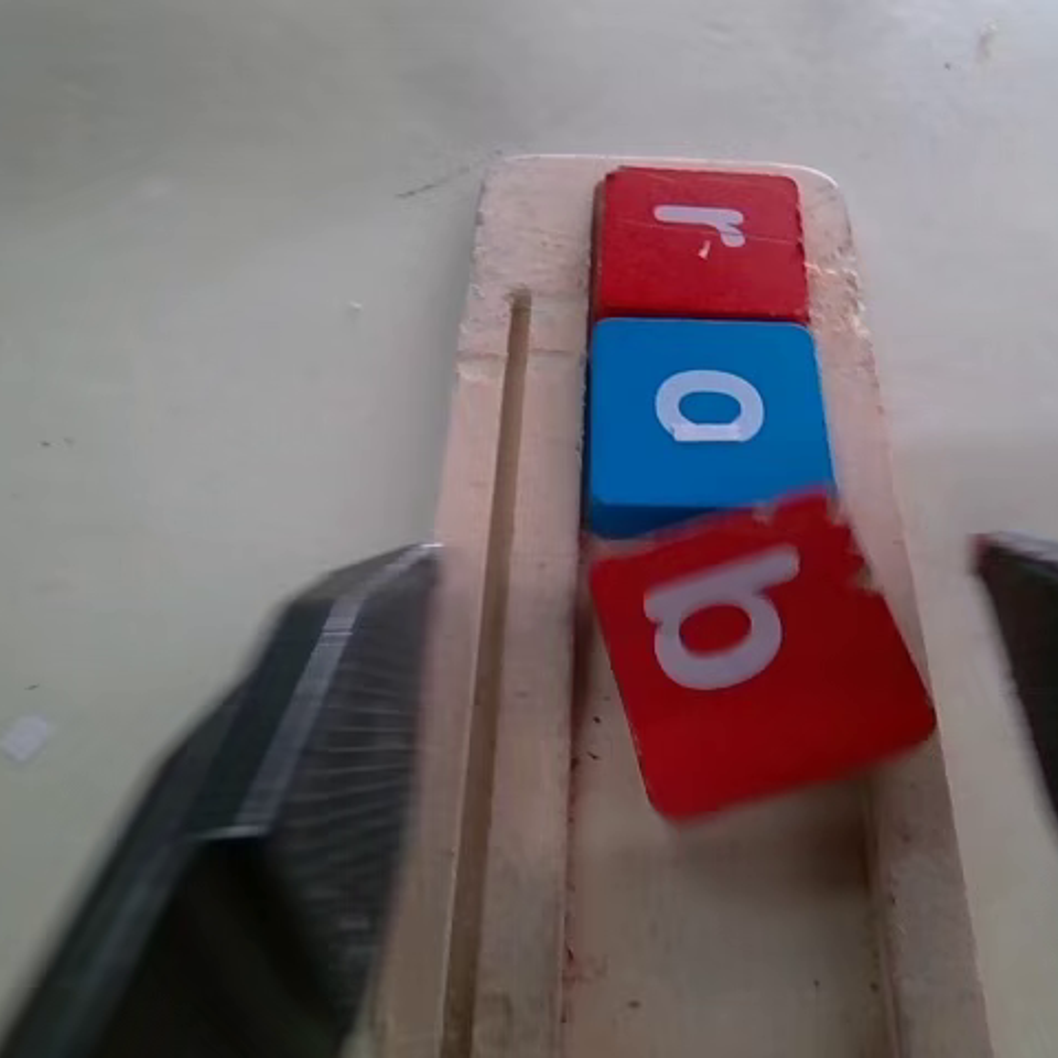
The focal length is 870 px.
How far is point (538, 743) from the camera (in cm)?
10.1
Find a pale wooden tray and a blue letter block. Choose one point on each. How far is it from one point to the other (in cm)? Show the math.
Pale wooden tray: pixel (578, 926), depth ~ 9.2 cm
Blue letter block: pixel (706, 408), depth ~ 11.7 cm
Gap in the image plane ~ 6.1 cm
Depth gap = 11.7 - 9.2 = 2.5 cm
Distance = sqrt(gap in the image plane**2 + depth gap**2) = sqrt(6.1**2 + 2.5**2) = 6.6 cm
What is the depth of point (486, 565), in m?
0.11
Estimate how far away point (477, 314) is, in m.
0.13
